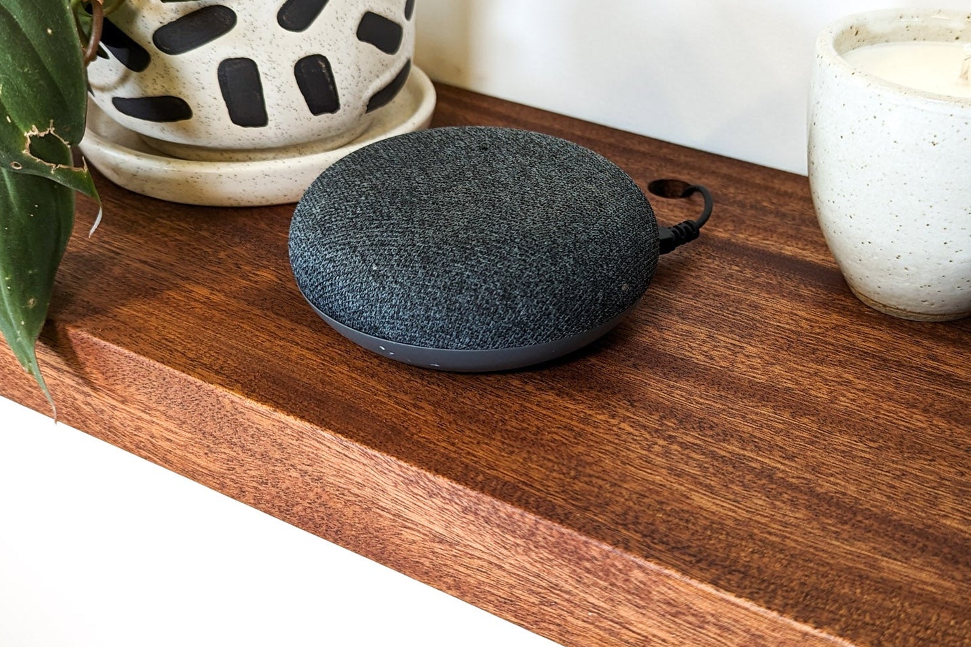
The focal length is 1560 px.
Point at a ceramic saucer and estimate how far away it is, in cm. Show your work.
Pixel: (239, 175)
Opposite edges: (104, 175), (428, 122)
Size in pixels = sqrt((428 - 104)^2 + (175 - 122)^2) = 328 px
True size: about 10.3 cm
Distance = focal length * true size / size in pixels = 1560 * 10.3 / 328 = 49.0 cm
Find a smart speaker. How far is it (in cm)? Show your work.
Pixel: (480, 246)
Opposite edges: (294, 253), (699, 229)
Size in pixels = sqrt((699 - 294)^2 + (253 - 229)^2) = 406 px
True size: about 10.9 cm
Distance = focal length * true size / size in pixels = 1560 * 10.9 / 406 = 41.9 cm
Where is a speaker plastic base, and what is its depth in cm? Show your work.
Pixel: (474, 355)
Opposite edges: (309, 308), (638, 305)
Size in pixels = sqrt((638 - 309)^2 + (308 - 305)^2) = 329 px
True size: about 8.8 cm
Distance = focal length * true size / size in pixels = 1560 * 8.8 / 329 = 41.7 cm
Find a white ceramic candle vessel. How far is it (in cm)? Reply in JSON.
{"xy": [946, 151], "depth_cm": 40.4}
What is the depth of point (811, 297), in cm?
47.4
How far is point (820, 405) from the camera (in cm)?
42.5
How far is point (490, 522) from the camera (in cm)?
38.5
